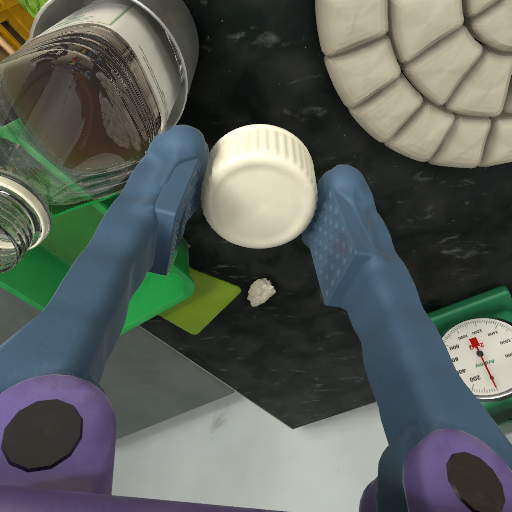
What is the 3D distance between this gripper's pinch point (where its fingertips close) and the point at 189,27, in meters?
0.248

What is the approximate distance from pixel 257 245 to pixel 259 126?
0.037m

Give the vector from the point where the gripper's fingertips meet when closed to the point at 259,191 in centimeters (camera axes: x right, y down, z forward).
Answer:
(0.0, 0.4, -1.4)

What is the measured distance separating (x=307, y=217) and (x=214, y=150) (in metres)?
0.036

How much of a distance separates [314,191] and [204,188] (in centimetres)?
3.2

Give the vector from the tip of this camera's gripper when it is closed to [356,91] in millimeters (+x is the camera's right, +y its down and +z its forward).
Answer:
(87, -121, 220)

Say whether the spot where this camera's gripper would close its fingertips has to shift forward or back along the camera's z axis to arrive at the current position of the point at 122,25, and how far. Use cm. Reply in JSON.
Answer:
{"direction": "forward", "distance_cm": 10.4}

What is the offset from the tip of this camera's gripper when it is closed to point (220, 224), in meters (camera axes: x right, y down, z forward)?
(-0.012, 0.013, -0.006)

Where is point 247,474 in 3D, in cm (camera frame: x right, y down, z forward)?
(-1.9, 48.3, 89.9)

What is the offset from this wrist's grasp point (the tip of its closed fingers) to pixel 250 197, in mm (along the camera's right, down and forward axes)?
(-2, 5, -13)

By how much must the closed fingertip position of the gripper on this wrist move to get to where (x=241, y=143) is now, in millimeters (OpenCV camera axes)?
(-5, -10, -16)

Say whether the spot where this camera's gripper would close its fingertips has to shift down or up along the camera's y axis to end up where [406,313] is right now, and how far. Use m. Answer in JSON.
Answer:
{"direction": "down", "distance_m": 0.036}

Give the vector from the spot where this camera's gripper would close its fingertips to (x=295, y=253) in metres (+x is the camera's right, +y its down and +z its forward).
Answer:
(0.050, 0.019, 0.387)

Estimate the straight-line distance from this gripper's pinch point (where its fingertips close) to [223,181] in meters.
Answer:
0.019

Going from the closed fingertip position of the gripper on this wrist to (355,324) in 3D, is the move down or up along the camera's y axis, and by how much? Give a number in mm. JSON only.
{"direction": "down", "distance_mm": 41}

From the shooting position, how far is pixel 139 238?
0.293 feet

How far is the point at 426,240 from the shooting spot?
1.658 ft

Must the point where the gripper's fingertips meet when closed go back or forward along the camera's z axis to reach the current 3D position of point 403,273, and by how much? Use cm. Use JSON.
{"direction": "back", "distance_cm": 3.1}

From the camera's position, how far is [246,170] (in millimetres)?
115

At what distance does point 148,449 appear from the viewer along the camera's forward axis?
1.150 meters
